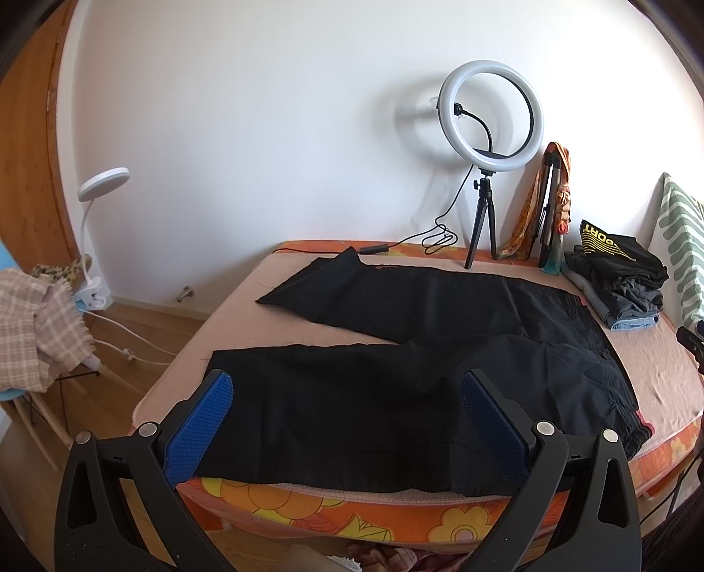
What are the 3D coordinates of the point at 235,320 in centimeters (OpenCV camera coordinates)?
(-18.9, 4.9, 42.4)

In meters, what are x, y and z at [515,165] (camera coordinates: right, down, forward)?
(0.351, -0.263, 0.436)

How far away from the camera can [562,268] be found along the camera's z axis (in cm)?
51.5

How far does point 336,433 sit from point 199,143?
792mm

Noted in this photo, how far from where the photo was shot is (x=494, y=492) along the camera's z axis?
16.9 centimetres

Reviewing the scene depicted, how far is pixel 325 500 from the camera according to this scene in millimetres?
188

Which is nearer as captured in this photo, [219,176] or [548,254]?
[548,254]

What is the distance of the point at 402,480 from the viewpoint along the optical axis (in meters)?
0.19

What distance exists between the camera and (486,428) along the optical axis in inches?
3.10

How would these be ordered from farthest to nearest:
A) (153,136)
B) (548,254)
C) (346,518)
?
(153,136) → (548,254) → (346,518)

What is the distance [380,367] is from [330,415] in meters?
0.08

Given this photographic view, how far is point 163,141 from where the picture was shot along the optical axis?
0.61 metres

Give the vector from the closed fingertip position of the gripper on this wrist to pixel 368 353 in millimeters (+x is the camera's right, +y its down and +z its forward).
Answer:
(26, 39, 181)

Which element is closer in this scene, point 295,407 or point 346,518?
point 346,518

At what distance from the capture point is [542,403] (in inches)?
9.43

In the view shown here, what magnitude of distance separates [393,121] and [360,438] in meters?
0.61

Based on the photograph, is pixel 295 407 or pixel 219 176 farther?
pixel 219 176

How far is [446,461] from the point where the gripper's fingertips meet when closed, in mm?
138

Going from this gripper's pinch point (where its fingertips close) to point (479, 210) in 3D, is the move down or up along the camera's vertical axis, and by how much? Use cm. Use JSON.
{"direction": "up", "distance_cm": 21.0}

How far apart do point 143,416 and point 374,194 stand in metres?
0.64

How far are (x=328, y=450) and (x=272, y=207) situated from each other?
24.72 inches

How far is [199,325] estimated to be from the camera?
3.166ft

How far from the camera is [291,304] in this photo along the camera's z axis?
43.8cm

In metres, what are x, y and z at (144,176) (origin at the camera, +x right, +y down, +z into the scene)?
(-0.713, -0.407, 0.684)

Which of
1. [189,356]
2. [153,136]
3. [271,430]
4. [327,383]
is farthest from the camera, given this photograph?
[153,136]

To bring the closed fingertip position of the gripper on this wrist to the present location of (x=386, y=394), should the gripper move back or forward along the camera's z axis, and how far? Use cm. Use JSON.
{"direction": "forward", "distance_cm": 13.8}

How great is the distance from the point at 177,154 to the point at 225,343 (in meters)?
0.66
